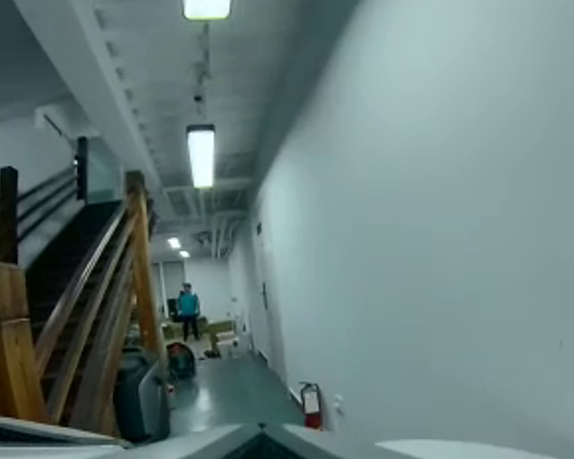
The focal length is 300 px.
Q: Compute the depth difference, the spot at pixel (284, 28) minus the spot at pixel (462, 295). In centimeters, please. Leave out the unit.
A: 94.4
Q: Compute the depth difference, the spot at pixel (34, 274) minus the spot at pixel (351, 68). In centimeters, please. Leave out the unit.
A: 141.1
Q: Compute the depth difference, the spot at pixel (357, 242) minus the spot at pixel (527, 248). In centimeters, please. Leave out the unit.
A: 74.7
